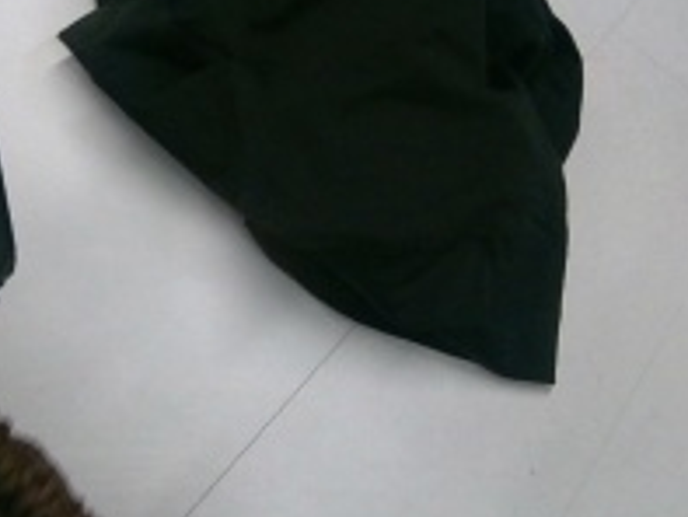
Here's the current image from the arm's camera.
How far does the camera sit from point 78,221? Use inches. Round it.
Around 10 inches.
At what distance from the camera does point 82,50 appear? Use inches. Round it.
Around 10 inches.
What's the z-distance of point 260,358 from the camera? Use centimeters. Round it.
I'd say 25 centimeters.
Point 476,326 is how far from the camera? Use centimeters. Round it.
About 25 centimeters from the camera.
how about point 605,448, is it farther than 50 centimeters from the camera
No
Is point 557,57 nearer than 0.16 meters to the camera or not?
No
